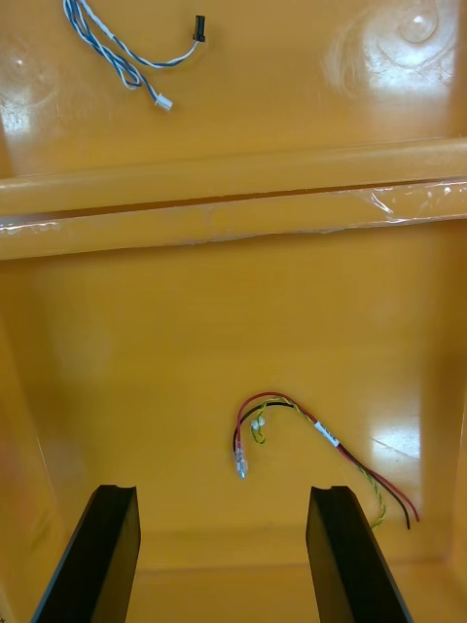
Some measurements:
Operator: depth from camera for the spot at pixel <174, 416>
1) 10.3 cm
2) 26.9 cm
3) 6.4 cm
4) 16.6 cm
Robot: 2) 26.9 cm
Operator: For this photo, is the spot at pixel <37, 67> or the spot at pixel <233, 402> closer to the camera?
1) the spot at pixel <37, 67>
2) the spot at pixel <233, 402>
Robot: 1) the spot at pixel <37, 67>
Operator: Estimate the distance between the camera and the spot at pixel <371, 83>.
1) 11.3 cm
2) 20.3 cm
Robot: 2) 20.3 cm
